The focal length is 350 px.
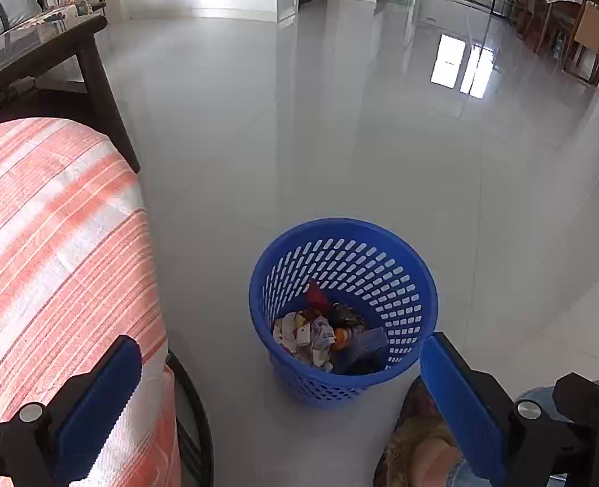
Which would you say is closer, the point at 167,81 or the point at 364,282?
the point at 364,282

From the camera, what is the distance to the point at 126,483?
0.122 m

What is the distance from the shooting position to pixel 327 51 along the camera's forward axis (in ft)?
5.461

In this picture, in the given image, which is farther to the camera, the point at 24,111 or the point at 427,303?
the point at 24,111

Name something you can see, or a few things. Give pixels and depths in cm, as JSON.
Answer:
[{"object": "trash", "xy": [328, 334], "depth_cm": 53.9}, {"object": "blue basket", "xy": [412, 288], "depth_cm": 49.0}]

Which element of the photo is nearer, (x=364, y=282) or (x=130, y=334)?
(x=130, y=334)

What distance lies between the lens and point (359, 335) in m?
0.572

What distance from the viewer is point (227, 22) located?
2016 millimetres

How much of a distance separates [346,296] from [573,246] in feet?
2.772

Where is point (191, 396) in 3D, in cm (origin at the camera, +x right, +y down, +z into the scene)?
(-18.9, 27.2, 55.2)

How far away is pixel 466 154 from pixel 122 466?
1276 millimetres

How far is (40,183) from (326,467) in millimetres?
582

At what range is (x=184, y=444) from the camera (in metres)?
0.490

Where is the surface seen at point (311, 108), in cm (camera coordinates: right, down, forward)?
(5.0, -50.5, 123.0)

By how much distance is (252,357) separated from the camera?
628mm

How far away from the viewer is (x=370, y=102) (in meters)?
1.299

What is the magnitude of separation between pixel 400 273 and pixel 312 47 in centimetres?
163.2

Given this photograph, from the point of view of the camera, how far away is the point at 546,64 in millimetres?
2320
